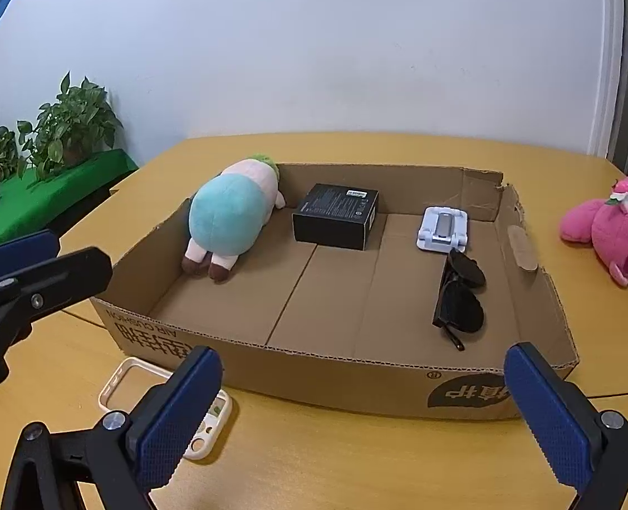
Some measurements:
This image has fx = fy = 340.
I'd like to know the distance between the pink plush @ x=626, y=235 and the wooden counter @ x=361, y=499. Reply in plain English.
420 millimetres or so.
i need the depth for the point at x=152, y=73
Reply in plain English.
965 millimetres or so.
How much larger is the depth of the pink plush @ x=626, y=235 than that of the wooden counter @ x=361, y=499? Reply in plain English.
Around 89 millimetres, I think.
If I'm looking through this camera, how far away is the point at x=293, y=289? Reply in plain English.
The camera is 399 millimetres from the point at x=293, y=289.
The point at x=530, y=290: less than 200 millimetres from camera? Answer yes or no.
no
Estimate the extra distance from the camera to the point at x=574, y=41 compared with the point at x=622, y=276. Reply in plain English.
That's about 256 millimetres.
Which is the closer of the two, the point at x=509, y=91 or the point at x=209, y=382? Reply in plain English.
The point at x=209, y=382 is closer.
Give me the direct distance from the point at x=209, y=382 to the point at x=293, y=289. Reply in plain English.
Close to 297 millimetres.
